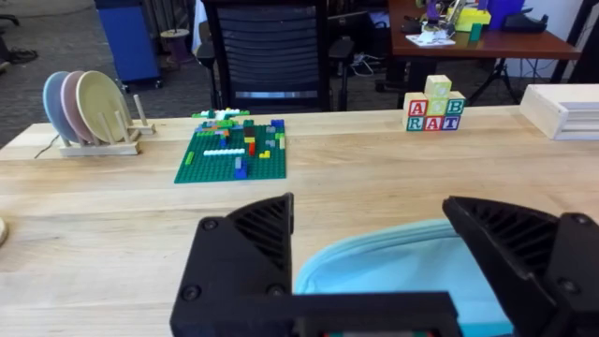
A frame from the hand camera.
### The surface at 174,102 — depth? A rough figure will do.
Close to 240 centimeters.

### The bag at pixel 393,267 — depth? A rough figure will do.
Close to 28 centimeters.

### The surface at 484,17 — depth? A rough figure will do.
Close to 146 centimeters.

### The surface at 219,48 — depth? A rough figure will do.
Close to 136 centimeters.

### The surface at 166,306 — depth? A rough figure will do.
Close to 33 centimeters.

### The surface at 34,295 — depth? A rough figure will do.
Close to 34 centimeters.

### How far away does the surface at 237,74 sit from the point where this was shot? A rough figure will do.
I'd estimate 144 centimeters.

